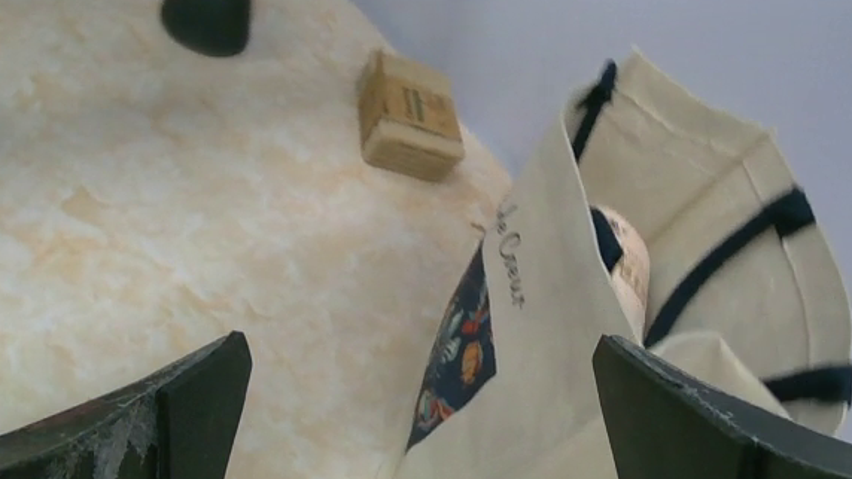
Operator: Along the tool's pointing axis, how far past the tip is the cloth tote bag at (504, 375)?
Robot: 0.080 m more.
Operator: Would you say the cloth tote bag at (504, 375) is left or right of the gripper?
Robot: Right, no doubt.
